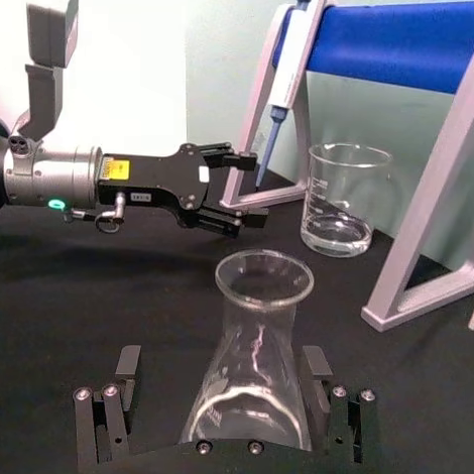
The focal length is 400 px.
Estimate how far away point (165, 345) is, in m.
0.34
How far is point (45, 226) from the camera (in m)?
0.55
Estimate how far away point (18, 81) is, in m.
0.91
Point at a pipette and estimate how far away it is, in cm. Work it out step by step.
Location: (299, 40)
Edge pixels: (272, 88), (295, 94)
Apparent size = √((295 − 272)² + (94 − 88)²) = 24 px
True size ≈ 2.8 cm
Distance from the camera = focal length × true size ÷ apparent size = 400 × 2.8 ÷ 24 = 46.7 cm
